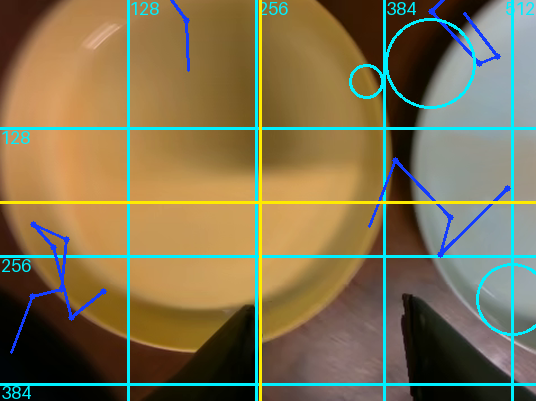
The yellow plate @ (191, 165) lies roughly 0.126 m from the fingertips.
